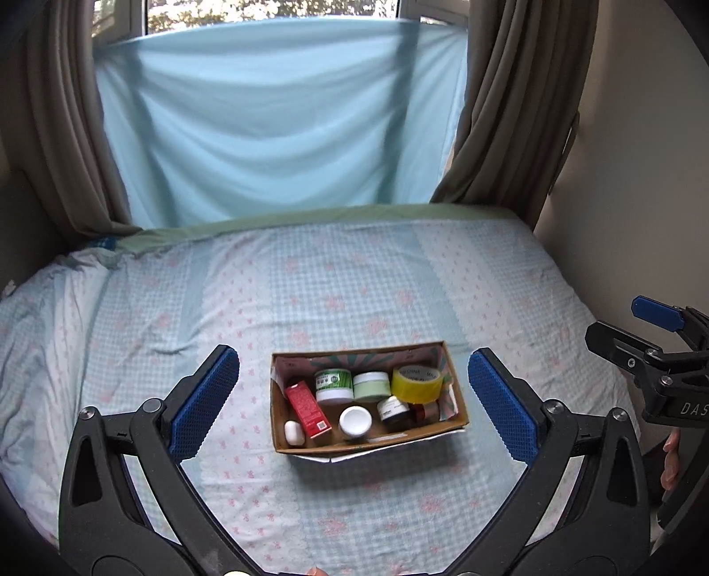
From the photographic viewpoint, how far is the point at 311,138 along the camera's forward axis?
858mm

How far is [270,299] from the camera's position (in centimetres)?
62.1

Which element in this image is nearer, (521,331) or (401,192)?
(521,331)

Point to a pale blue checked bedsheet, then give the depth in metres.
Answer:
(355, 288), 0.660 metres

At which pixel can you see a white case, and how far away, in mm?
[294,432], 391 mm

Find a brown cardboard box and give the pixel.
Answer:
(370, 439)

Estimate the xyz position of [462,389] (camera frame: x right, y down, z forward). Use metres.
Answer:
(0.231, 0.248, 0.511)

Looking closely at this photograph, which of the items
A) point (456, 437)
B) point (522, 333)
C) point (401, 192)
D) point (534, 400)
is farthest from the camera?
point (401, 192)

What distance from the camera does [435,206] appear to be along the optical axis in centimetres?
90.4

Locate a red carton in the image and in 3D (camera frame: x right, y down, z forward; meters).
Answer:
(307, 409), at (-0.081, 0.239, 0.431)

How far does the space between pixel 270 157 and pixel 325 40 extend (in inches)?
17.82

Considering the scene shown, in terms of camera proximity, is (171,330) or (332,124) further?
(332,124)

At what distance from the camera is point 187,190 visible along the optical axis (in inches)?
34.53

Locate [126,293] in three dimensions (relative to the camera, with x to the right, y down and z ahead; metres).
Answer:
(-0.642, 0.061, 0.577)

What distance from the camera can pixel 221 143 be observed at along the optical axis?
787mm

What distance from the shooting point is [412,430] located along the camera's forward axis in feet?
1.394

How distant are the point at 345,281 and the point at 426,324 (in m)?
0.221

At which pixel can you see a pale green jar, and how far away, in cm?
(370,386), 44.9 cm

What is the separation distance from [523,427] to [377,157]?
40.32 inches

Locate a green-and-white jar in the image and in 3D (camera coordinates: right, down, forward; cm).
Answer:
[333, 386], at (-3.4, 19.5, 44.2)

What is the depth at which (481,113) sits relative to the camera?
26.46 inches

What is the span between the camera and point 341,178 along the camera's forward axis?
1.006 m

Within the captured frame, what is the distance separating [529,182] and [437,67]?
23.03 inches
